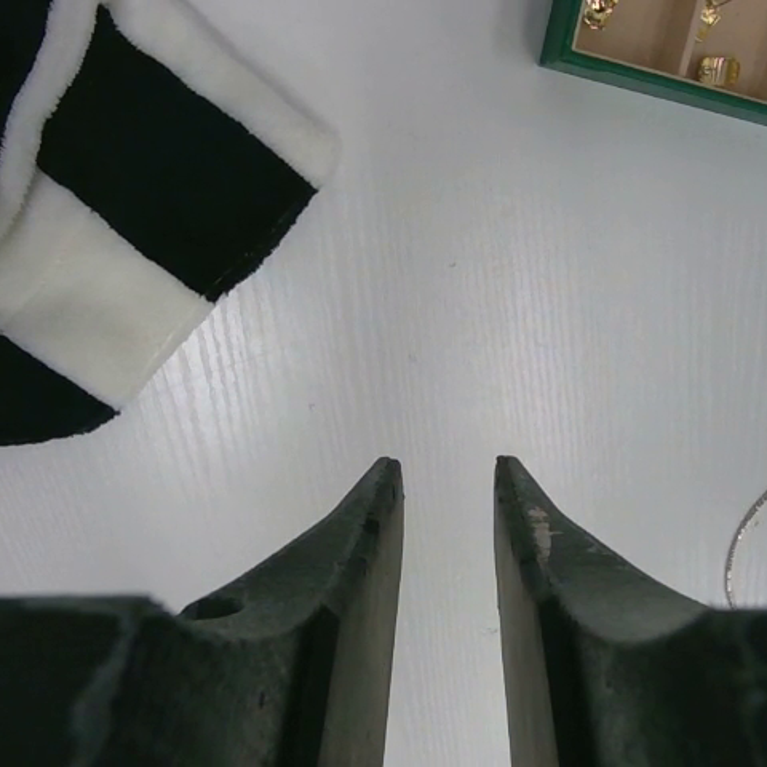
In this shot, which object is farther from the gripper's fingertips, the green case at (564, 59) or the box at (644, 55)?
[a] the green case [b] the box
b
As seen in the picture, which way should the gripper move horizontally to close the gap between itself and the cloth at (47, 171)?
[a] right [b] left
b
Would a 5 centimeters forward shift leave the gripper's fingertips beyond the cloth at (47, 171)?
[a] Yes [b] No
b
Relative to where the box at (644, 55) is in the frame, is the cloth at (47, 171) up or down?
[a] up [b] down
b
